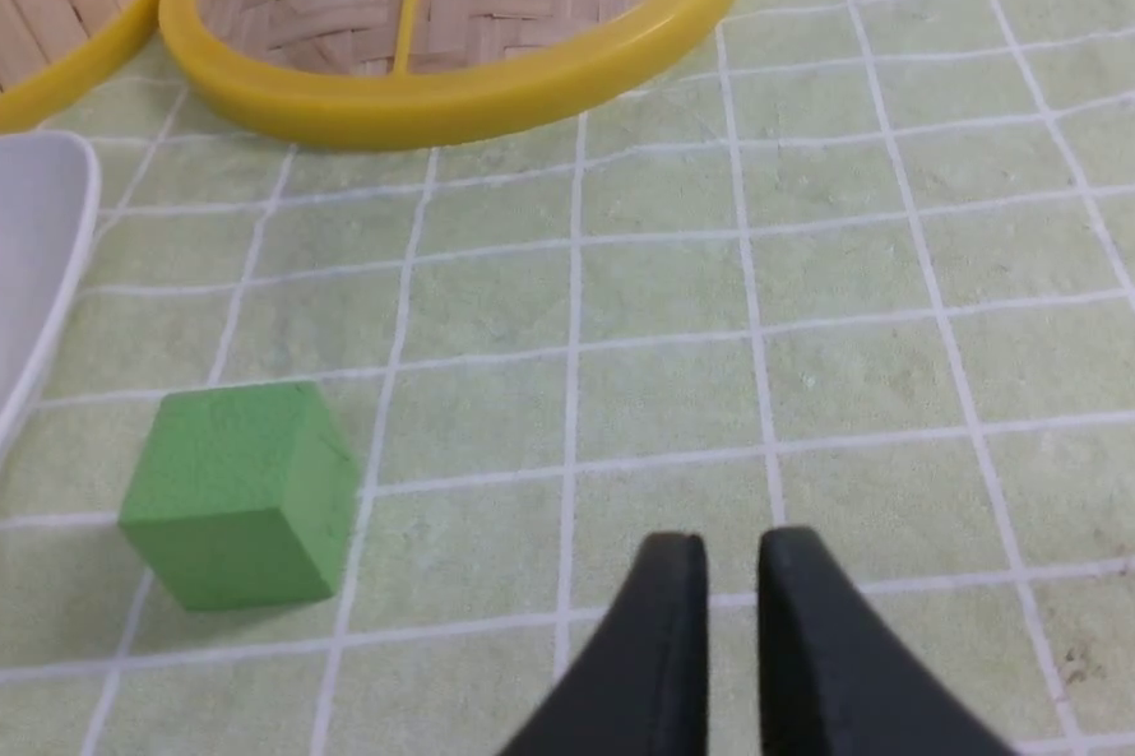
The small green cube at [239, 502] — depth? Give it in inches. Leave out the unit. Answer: 9.3
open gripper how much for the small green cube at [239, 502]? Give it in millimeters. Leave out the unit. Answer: 52
